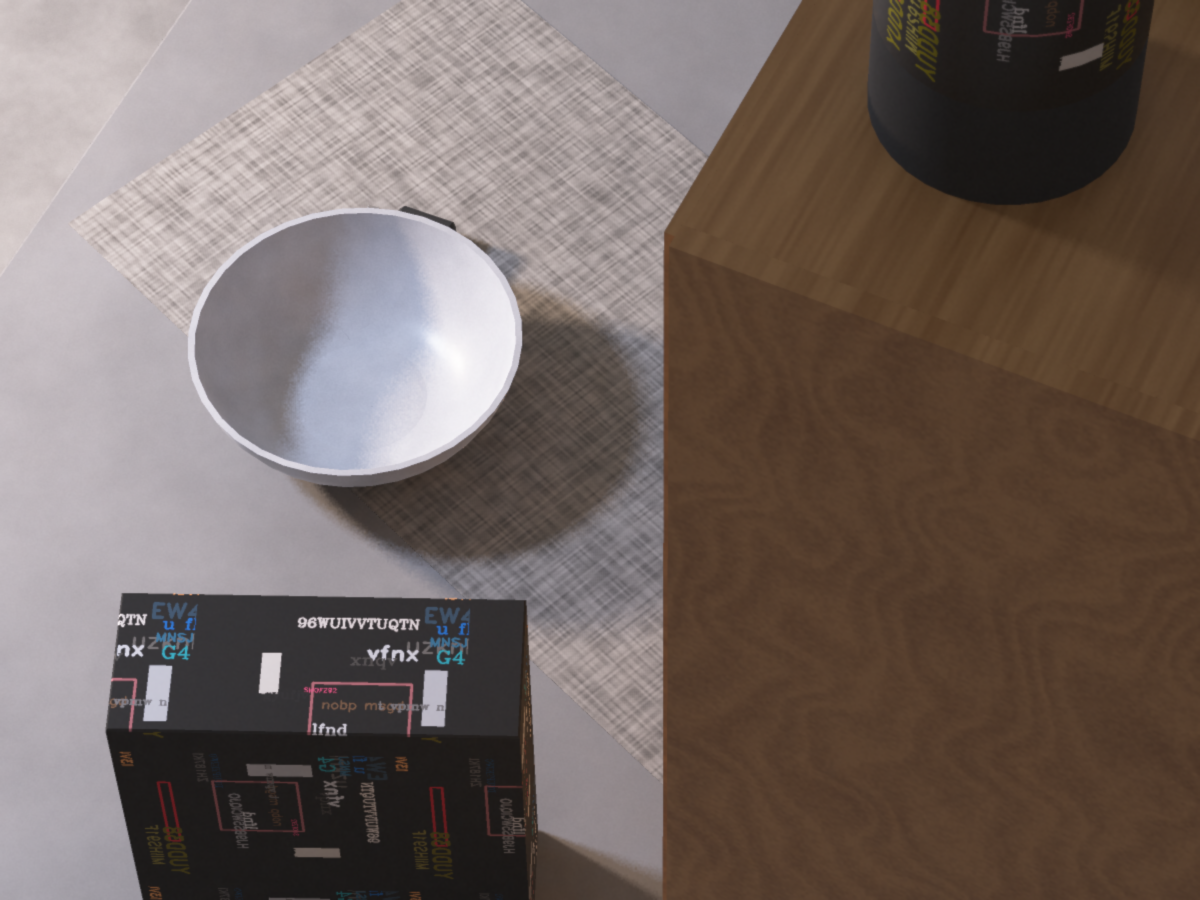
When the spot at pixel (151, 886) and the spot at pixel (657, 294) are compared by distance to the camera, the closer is the spot at pixel (151, 886).
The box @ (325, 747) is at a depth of 1.5 meters.
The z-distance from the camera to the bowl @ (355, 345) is 1.8 meters.
